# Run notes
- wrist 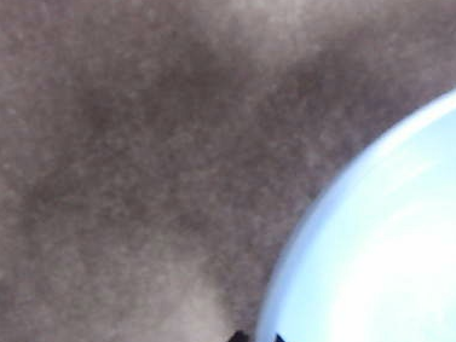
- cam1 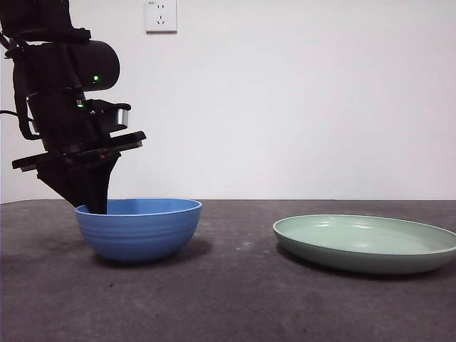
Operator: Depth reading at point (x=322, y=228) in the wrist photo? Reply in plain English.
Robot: The picture puts point (x=322, y=228) in the wrist photo at a depth of 10.3 cm.
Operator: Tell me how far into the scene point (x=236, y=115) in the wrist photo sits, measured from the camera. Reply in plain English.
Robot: Judging by eye, point (x=236, y=115) in the wrist photo is 15.5 cm from the camera.
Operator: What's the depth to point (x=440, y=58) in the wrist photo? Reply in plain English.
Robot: Point (x=440, y=58) in the wrist photo appears at a camera distance of 16.0 cm.
